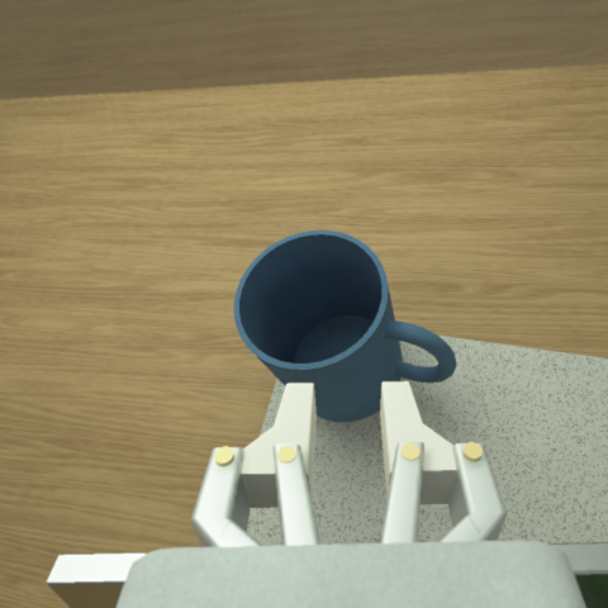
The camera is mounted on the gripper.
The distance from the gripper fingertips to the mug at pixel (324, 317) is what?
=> Looks like 20.4 centimeters.
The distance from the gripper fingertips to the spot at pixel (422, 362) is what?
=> Looks like 19.0 centimeters.
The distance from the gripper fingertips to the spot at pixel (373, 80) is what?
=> Looks like 41.8 centimeters.
